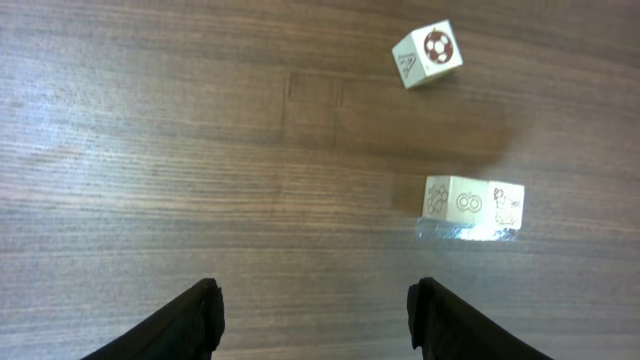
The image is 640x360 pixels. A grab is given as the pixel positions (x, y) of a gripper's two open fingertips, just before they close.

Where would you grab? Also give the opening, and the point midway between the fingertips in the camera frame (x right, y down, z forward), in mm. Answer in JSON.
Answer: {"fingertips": [[421, 20], [422, 102]], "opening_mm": 59, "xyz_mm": [72, -85, 230]}

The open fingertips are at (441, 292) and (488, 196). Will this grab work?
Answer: No

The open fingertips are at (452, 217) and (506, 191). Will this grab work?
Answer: No

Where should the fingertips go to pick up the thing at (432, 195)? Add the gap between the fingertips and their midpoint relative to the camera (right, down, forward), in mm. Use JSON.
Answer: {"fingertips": [[459, 238], [467, 166]], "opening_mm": 53, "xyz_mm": [104, 16, 236]}

